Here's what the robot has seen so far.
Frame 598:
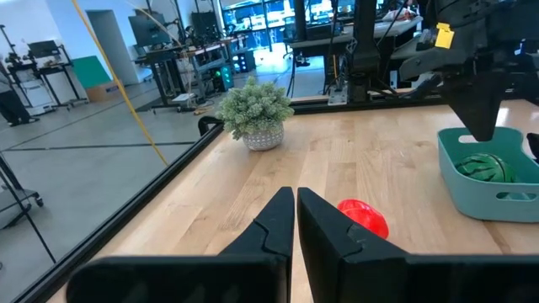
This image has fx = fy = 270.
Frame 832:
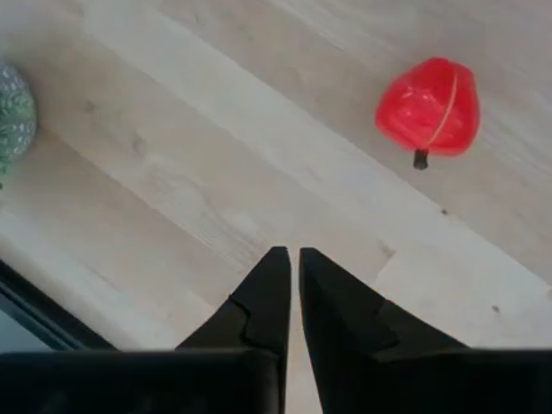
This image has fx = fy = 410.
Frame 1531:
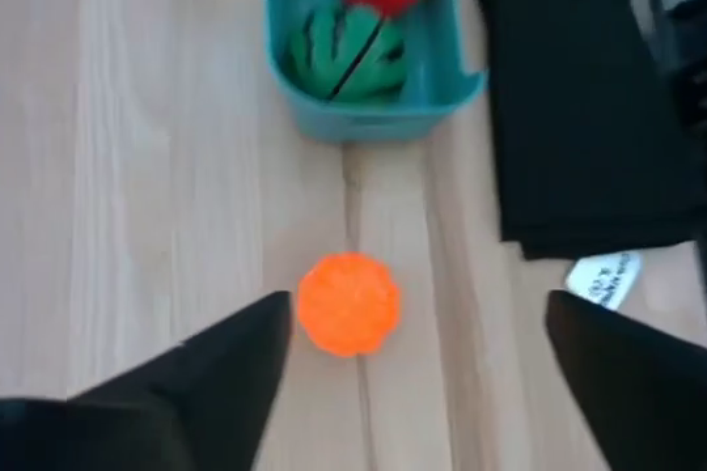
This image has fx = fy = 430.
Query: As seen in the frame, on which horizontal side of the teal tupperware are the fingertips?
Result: left
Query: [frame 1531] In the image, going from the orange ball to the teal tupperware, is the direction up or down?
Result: up
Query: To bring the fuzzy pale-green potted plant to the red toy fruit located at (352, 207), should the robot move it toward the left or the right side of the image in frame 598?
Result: right
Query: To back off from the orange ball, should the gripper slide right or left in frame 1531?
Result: right
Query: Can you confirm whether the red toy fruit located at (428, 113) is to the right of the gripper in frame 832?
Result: yes
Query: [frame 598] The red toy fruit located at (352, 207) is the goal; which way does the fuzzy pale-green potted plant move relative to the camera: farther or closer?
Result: closer
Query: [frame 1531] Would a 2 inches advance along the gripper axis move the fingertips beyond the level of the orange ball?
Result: no
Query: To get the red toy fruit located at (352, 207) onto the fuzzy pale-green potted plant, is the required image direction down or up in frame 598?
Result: up
